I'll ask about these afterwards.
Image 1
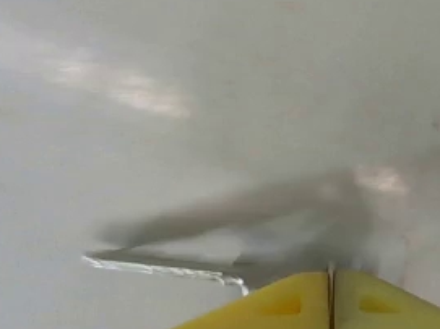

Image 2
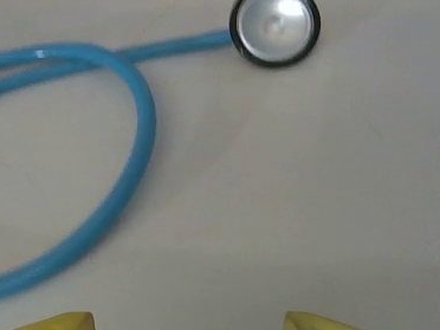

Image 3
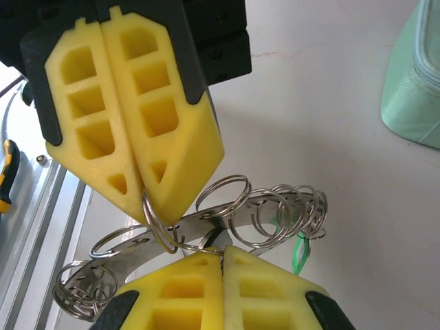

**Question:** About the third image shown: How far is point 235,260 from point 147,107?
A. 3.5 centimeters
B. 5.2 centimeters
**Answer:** B. 5.2 centimeters

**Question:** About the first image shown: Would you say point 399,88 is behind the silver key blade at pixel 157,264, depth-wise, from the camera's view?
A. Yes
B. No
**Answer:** B. No

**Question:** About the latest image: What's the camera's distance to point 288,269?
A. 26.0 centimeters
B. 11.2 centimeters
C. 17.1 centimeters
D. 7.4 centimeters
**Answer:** A. 26.0 centimeters

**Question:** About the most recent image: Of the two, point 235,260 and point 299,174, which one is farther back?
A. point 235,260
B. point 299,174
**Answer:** B. point 299,174

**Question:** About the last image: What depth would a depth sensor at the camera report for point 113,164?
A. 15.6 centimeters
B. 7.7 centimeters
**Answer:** B. 7.7 centimeters

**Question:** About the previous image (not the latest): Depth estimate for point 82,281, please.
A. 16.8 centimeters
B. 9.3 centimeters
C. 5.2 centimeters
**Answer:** A. 16.8 centimeters

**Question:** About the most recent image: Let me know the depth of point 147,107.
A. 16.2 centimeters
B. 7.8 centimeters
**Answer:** B. 7.8 centimeters

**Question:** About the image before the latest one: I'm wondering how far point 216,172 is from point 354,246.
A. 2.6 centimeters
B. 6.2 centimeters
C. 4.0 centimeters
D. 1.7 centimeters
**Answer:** B. 6.2 centimeters

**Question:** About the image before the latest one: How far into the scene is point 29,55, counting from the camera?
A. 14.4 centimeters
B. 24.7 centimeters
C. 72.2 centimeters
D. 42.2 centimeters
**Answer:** B. 24.7 centimeters

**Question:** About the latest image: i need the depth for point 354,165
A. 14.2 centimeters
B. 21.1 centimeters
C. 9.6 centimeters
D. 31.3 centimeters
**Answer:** D. 31.3 centimeters

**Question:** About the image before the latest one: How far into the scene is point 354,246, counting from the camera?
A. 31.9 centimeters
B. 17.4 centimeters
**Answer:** B. 17.4 centimeters

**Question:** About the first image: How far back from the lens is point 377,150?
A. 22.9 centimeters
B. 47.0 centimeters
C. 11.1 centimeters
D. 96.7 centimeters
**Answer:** C. 11.1 centimeters

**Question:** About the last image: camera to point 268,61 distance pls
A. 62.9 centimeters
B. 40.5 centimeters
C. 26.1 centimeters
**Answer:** B. 40.5 centimeters

